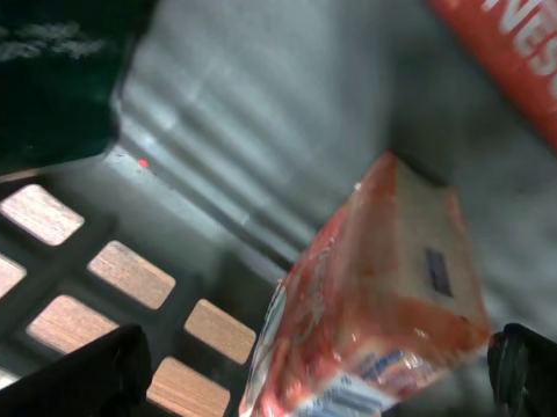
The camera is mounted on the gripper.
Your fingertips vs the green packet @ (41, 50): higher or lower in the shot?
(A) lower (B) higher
A
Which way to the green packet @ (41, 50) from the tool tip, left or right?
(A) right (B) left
B
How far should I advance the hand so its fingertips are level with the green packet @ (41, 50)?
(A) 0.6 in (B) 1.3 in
A
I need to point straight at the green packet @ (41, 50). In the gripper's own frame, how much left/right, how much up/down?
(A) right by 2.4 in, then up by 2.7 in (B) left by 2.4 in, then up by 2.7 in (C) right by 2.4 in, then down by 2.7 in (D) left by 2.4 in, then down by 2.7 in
B
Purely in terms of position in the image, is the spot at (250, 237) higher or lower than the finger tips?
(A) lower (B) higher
B
